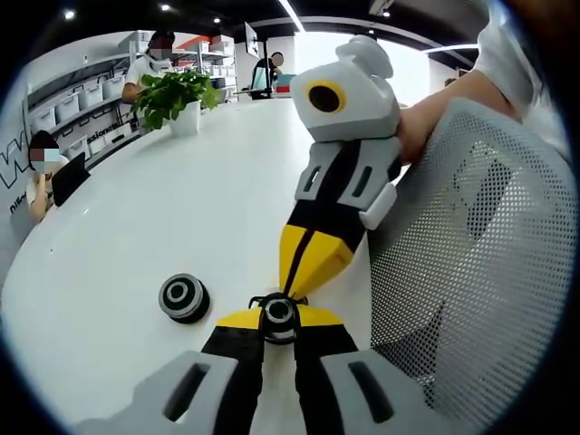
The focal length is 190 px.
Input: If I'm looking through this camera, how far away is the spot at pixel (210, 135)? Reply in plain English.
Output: The camera is separated from the spot at pixel (210, 135) by 55 centimeters.
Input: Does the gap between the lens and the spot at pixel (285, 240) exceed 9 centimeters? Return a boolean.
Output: True
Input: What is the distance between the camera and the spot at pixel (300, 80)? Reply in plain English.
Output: The depth of the spot at pixel (300, 80) is 11 centimeters.
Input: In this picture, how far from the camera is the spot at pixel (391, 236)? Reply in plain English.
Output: From where the picture was taken, the spot at pixel (391, 236) is about 19 centimeters away.
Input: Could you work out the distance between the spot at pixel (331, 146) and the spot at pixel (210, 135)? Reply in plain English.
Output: A string stretched from the spot at pixel (331, 146) to the spot at pixel (210, 135) would measure 54 centimeters.
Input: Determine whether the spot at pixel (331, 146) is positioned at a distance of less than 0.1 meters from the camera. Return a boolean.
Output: False
